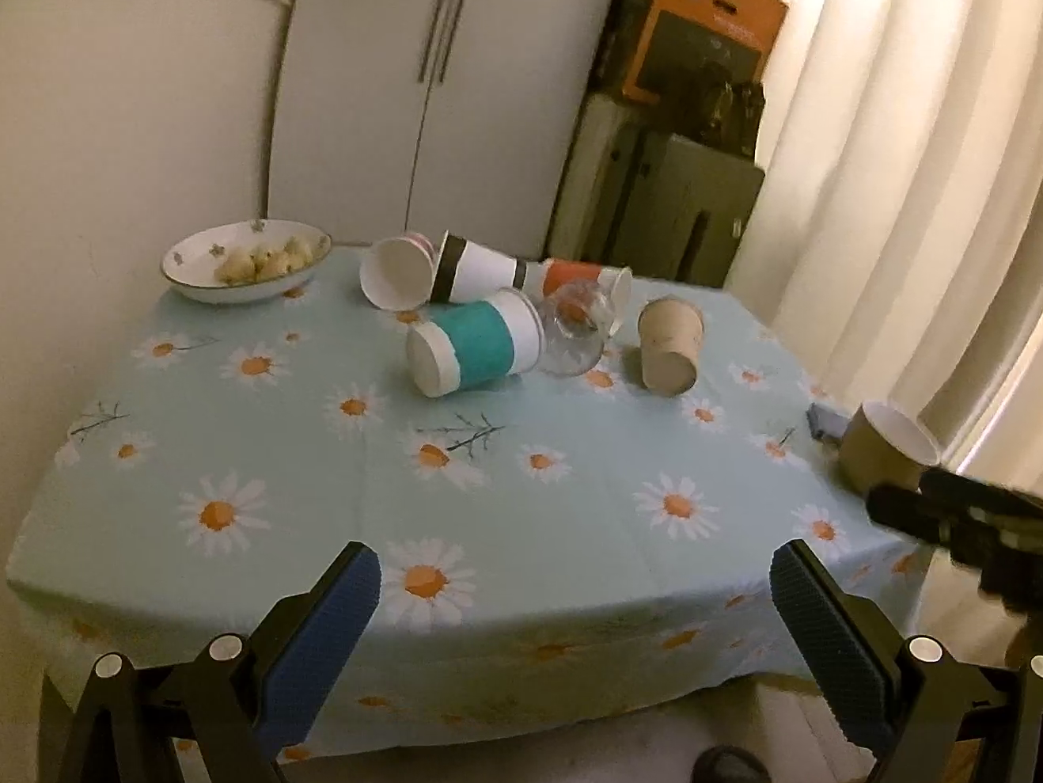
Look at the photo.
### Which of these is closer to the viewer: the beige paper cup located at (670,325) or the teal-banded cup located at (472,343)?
The teal-banded cup is closer.

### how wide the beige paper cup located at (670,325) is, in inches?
Approximately 2.3in.

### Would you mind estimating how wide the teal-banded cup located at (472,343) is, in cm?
About 6.3cm.

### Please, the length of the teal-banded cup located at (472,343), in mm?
Around 108mm, longest side.

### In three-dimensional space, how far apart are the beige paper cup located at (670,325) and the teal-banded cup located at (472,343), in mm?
Looks like 200mm.

